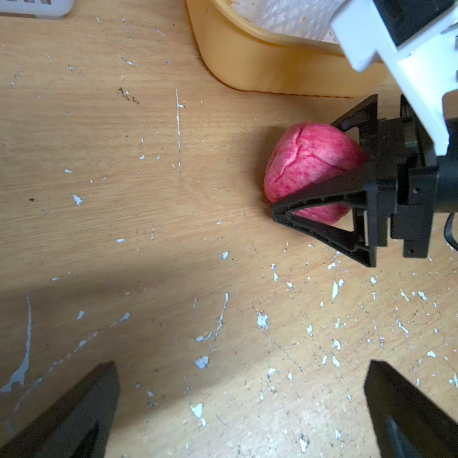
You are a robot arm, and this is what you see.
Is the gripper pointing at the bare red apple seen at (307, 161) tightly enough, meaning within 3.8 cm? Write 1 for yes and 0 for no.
0
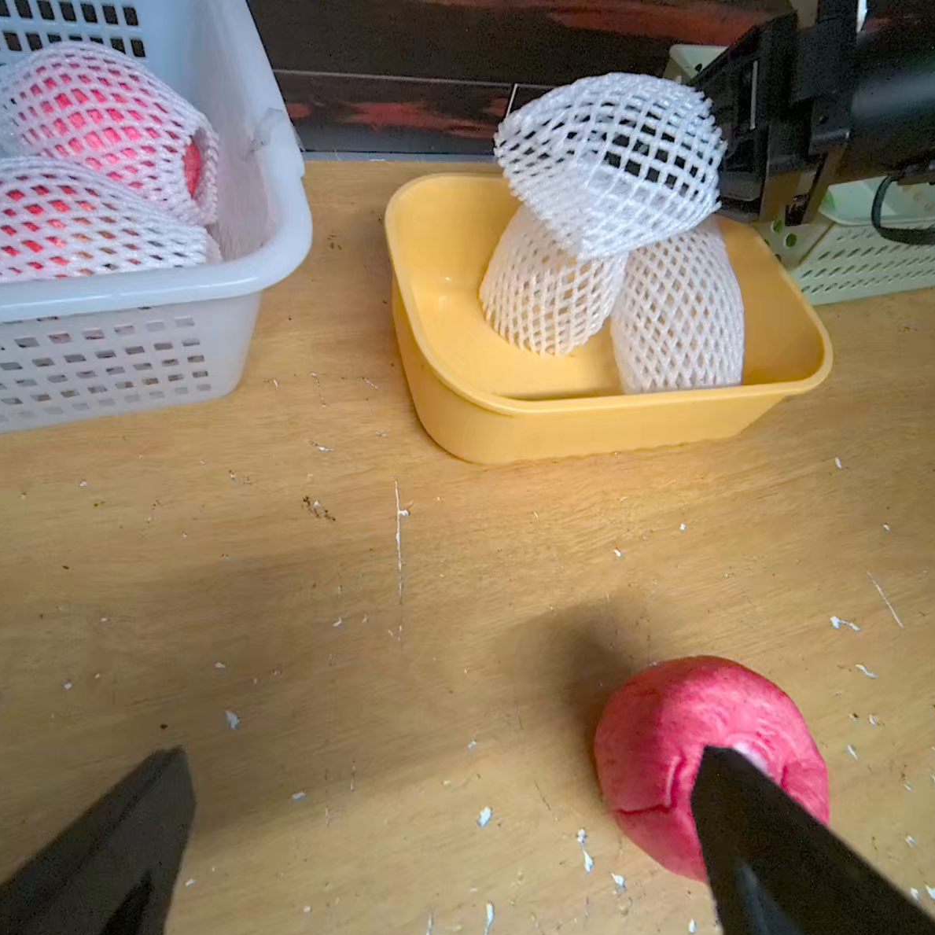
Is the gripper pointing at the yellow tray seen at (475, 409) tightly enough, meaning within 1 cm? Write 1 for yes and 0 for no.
0
